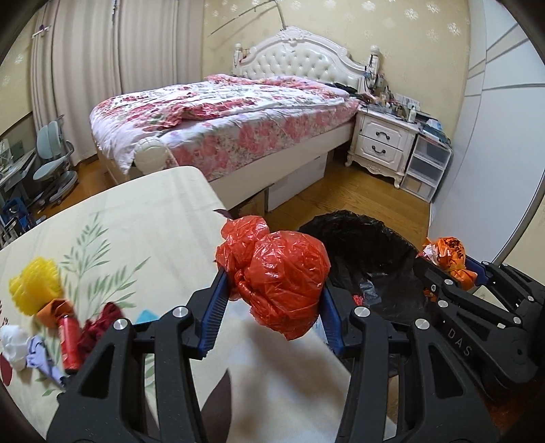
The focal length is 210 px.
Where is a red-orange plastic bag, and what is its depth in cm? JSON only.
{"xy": [279, 273], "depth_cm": 9.3}
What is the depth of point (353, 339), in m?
0.064
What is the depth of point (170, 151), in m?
0.511
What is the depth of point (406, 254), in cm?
31.4
